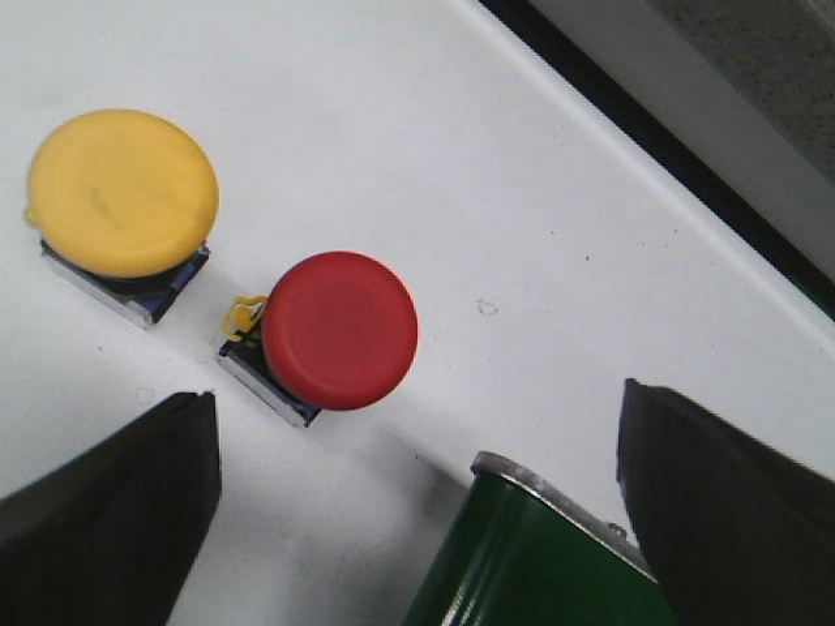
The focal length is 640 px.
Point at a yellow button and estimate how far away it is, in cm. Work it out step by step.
Position in the image: (123, 188)
Opposite edges: (122, 110), (122, 277)
Size in the image = 277 - 110 = 167 px
True size ~ 3.8 cm
Depth = focal length * true size / size in the image = 640 * 3.8 / 167 = 14.6 cm
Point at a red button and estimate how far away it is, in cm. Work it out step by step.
Position in the image: (341, 320)
Opposite edges: (339, 252), (339, 408)
Size in the image = 408 - 252 = 156 px
True size ~ 3.8 cm
Depth = focal length * true size / size in the image = 640 * 3.8 / 156 = 15.6 cm
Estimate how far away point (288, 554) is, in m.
0.206
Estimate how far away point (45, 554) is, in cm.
6.4
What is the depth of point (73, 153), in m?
0.138
